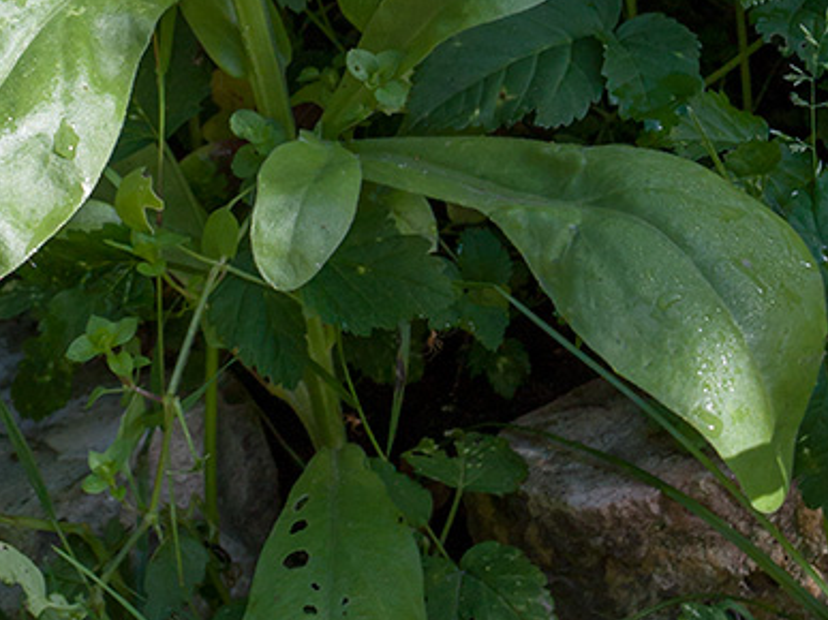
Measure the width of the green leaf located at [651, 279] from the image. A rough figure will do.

~0.04 metres

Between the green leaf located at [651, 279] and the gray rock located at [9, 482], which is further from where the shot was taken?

the gray rock

